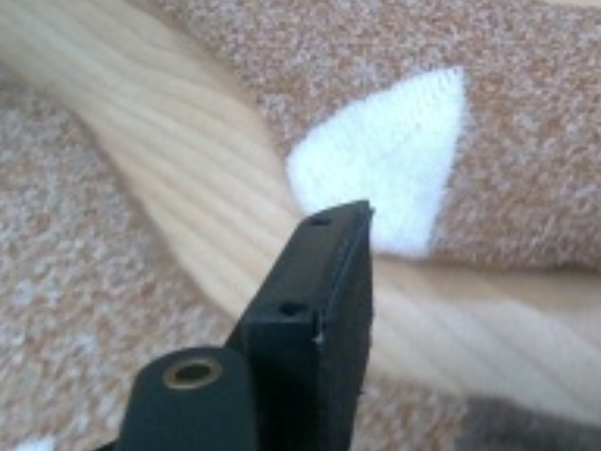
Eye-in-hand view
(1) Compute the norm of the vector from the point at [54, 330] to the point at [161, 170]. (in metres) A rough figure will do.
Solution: Roughly 0.06 metres.
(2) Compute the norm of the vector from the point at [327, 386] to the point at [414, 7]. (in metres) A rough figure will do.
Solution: Roughly 0.17 metres.
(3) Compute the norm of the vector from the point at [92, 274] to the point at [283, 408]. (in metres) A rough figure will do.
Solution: Roughly 0.13 metres.
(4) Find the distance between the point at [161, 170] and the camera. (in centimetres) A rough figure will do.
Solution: Roughly 22 centimetres.
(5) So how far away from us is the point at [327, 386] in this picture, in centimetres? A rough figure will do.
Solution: Roughly 7 centimetres.
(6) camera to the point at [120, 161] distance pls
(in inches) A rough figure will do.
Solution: Roughly 9 inches.
